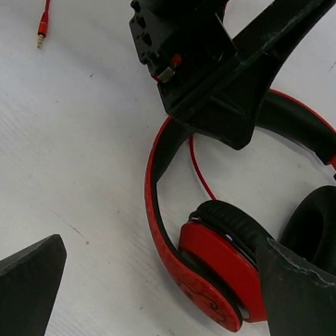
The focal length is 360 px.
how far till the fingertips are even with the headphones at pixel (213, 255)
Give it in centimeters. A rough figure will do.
Approx. 3 centimeters.
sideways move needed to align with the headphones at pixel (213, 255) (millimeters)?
Right: 29 millimeters.
